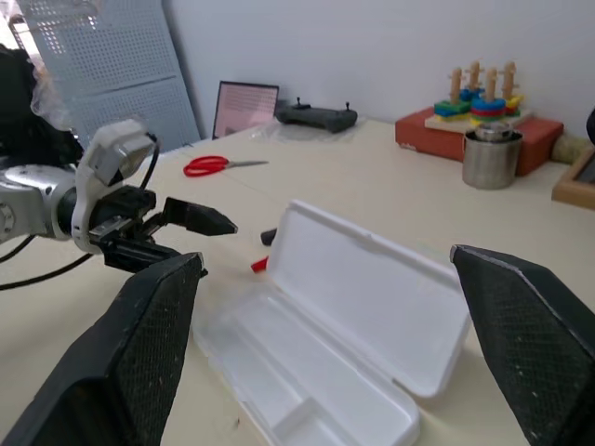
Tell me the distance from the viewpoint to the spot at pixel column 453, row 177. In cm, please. 57.5 cm
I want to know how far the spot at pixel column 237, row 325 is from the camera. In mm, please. 349 mm
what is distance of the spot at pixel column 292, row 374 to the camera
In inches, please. 11.6 in
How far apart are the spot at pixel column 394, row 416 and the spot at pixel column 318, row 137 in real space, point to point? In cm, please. 65.0 cm
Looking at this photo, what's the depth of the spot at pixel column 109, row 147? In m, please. 0.260 m
